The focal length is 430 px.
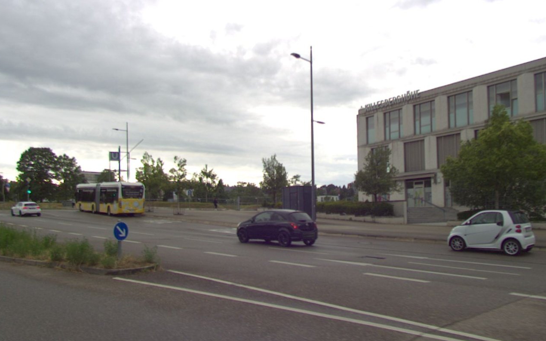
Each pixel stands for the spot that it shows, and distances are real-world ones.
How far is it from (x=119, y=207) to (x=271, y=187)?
600 inches

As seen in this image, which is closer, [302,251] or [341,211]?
[302,251]

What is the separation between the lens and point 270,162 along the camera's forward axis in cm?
4594

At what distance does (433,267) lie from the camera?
11606 millimetres

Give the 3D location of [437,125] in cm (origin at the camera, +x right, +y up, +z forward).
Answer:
(1749, 460, 4574)

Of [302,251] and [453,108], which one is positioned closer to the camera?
[302,251]

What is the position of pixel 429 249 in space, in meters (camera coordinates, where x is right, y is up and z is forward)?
(6.38, -3.12, 17.19)

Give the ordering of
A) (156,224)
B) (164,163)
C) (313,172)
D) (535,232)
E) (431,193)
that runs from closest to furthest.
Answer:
1. (535,232)
2. (313,172)
3. (156,224)
4. (431,193)
5. (164,163)

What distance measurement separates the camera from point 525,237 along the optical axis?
14.3 m

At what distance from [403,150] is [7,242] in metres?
43.6

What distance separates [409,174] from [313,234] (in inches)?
1378

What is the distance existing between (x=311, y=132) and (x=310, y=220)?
950 cm

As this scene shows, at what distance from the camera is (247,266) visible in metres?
10.6

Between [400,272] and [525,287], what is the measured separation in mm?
2747

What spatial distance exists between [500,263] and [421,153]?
36.3 metres

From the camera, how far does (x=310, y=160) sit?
80.5ft

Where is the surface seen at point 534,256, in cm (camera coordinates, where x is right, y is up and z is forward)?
(905, -290, 1460)

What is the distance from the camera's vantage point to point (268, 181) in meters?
45.6

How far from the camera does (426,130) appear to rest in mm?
47170

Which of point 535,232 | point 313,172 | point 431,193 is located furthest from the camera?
point 431,193

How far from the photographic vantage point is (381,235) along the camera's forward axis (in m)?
21.3

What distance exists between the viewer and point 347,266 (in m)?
11.3
